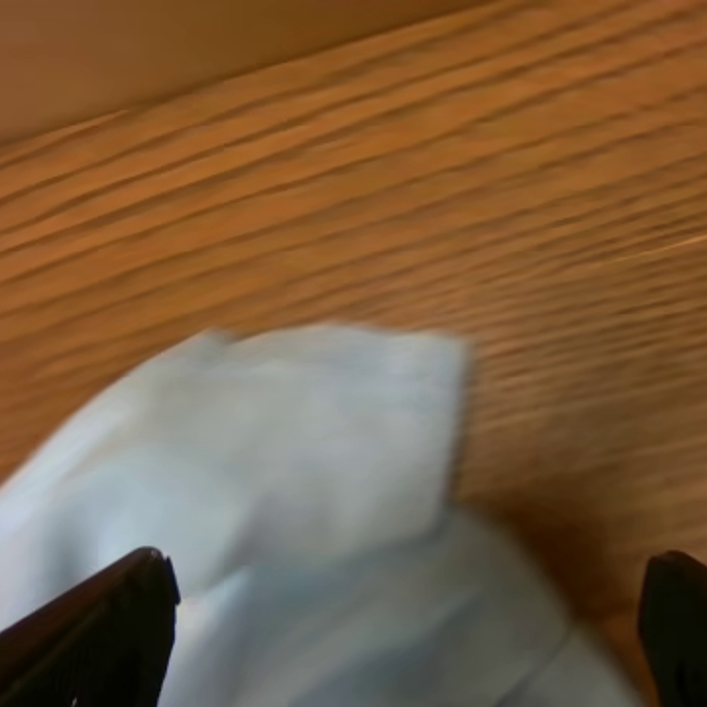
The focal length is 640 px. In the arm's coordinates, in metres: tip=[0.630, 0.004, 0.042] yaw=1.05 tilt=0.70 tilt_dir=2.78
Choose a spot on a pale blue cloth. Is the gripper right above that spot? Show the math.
Pale blue cloth: at (258, 458)
Going straight down, the gripper lands at: (434, 564)
Error right in the picture ≈ -0.042 m
Error up in the picture ≈ 0.023 m
Picture right, in the arm's axes = (cos(yaw), sin(yaw)) = (cos(1.05), sin(1.05)) = (0.498, 0.867)
Picture up, in the arm's axes = (-sin(yaw), cos(yaw)) = (-0.867, 0.498)
Move = error right × picture right + error up × picture up = -0.042 × (0.498, 0.867) + 0.023 × (-0.867, 0.498) = (-0.041, -0.025) m
Target = tip + move = (0.630, 0.004) + (-0.041, -0.025) = (0.589, -0.021) m
Distance to move = √((-0.041)² + (-0.025)²) = 0.048 m
Lined up (within 0.02 m)? 0.048 ≥ 0.02, so no
